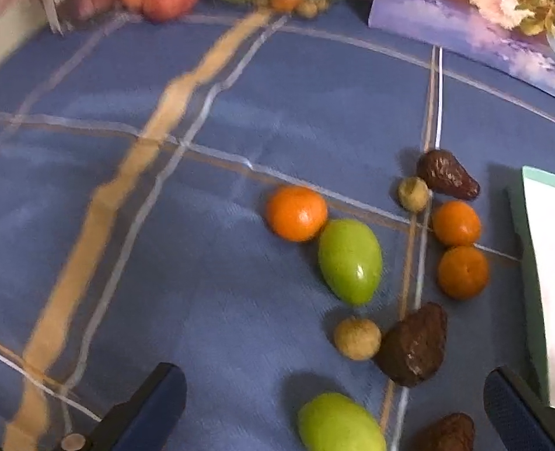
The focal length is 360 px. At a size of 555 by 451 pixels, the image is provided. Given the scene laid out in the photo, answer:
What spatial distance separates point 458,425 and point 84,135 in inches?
14.08

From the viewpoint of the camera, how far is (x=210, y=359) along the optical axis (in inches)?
7.53

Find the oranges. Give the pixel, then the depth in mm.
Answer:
(297, 212), 214 mm

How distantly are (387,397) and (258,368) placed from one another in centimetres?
7.6

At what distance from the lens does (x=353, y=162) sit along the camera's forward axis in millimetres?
268

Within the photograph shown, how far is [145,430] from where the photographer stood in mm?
76

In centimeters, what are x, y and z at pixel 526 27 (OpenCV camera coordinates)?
(28.9, -25.7, 31.2)

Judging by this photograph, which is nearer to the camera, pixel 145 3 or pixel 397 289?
pixel 397 289

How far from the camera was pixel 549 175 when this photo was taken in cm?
23.5

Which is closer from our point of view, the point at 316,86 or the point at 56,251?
the point at 56,251

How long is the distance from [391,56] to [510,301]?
0.283 metres

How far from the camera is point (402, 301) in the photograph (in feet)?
0.692

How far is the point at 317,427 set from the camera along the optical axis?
0.149m

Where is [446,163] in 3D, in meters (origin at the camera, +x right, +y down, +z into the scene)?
(0.120, -0.048, 0.236)

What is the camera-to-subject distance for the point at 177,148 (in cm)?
27.2

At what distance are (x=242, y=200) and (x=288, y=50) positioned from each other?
199 mm

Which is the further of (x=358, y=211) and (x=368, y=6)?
(x=368, y=6)

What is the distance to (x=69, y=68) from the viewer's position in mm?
351
